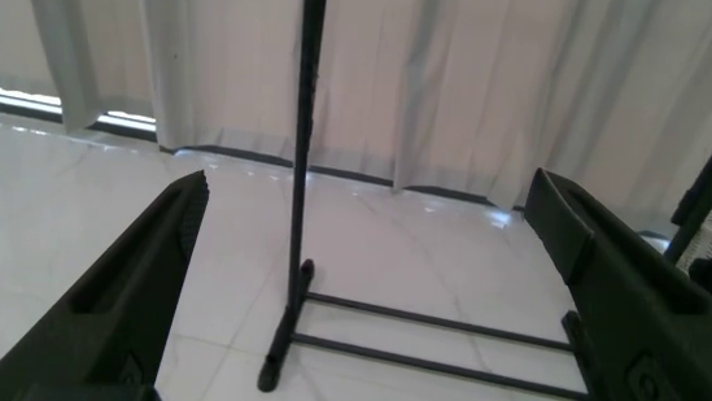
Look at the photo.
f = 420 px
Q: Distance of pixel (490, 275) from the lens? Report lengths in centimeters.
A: 128.8 centimeters
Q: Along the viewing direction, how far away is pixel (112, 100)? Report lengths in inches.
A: 64.0 inches
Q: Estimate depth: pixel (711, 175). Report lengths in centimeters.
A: 73.2 centimeters
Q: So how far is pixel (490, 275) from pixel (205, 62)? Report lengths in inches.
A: 48.9 inches
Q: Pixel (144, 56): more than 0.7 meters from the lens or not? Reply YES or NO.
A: YES
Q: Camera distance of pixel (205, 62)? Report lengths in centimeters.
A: 153.4 centimeters
